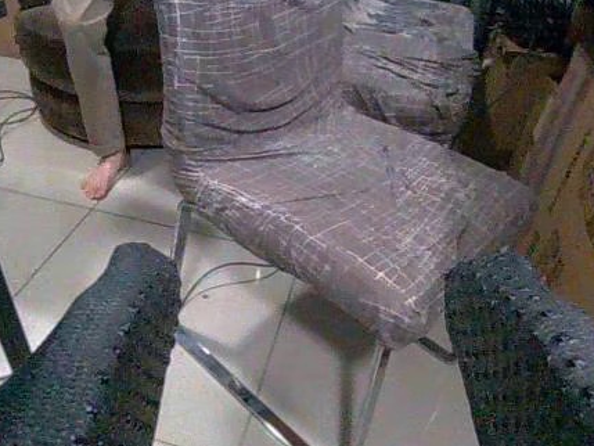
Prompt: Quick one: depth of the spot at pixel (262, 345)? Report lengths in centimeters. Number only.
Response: 110.9

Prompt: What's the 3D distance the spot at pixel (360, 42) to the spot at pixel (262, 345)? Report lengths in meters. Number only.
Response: 0.708

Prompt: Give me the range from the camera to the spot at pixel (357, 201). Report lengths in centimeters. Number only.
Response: 79.6

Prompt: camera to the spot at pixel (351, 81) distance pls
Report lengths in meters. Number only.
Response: 1.135

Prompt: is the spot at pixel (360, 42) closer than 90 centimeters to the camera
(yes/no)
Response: No

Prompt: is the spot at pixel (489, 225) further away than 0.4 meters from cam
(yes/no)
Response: Yes

